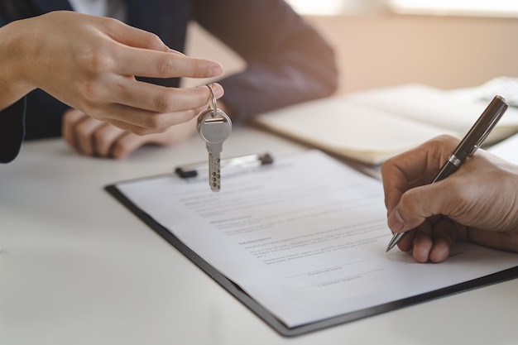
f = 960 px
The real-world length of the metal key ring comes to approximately 2 cm.
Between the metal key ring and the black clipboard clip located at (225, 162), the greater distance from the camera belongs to the black clipboard clip.
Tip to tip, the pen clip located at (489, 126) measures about 5 cm.
